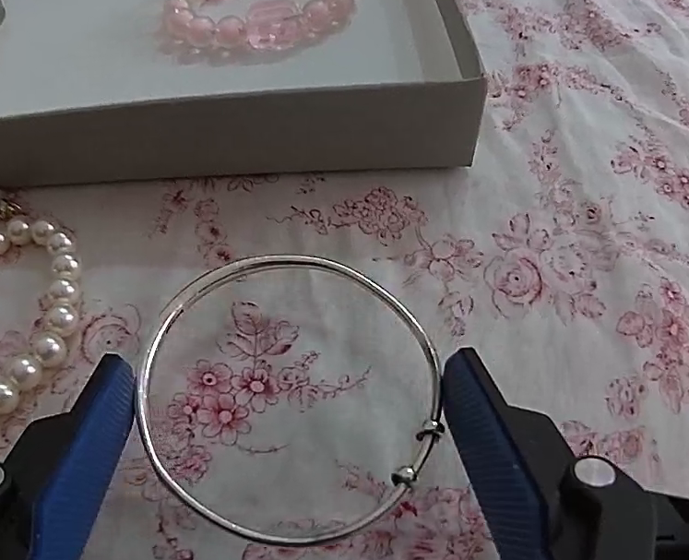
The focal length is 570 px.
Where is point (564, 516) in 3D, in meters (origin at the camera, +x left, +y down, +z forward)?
(-0.031, 0.034, 0.072)

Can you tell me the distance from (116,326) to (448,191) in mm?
107

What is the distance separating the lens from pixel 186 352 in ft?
0.473

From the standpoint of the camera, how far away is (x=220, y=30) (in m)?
0.209

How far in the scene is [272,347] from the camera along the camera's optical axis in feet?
0.476

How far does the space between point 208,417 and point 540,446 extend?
0.268 feet

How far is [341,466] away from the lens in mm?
128

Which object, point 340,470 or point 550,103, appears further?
point 550,103

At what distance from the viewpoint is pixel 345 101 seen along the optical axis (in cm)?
15.1

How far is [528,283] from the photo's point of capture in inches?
6.11

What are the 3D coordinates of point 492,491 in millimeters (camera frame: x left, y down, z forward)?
(-25, 35, 87)

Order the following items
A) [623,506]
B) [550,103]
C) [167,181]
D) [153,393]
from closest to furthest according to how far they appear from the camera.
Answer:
[623,506] < [153,393] < [167,181] < [550,103]

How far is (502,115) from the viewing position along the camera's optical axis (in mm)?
194

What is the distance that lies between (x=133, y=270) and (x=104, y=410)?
7.1 cm

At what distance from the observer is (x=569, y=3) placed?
24.1 cm

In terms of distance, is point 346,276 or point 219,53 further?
point 219,53

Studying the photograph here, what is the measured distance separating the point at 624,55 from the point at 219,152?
182 millimetres

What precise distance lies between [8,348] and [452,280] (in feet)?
0.420

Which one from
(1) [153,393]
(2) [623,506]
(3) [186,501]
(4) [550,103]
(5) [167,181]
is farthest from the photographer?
(4) [550,103]

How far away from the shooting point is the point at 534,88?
0.203 metres

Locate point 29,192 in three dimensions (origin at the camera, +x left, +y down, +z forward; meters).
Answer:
(0.110, -0.029, 0.176)

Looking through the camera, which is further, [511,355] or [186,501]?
[511,355]

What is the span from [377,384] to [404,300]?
1.00 inches
